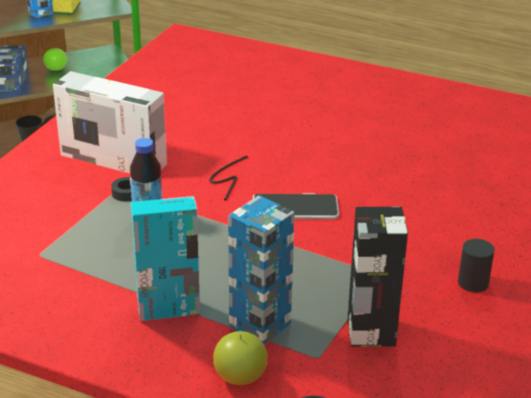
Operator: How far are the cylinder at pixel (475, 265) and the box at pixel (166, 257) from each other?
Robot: ~0.49 m
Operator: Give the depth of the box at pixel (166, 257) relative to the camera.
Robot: The depth is 1.57 m.
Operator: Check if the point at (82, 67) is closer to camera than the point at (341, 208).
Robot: No
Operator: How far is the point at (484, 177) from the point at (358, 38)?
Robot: Roughly 2.37 m.
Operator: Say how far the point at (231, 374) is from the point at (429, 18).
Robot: About 3.23 m.
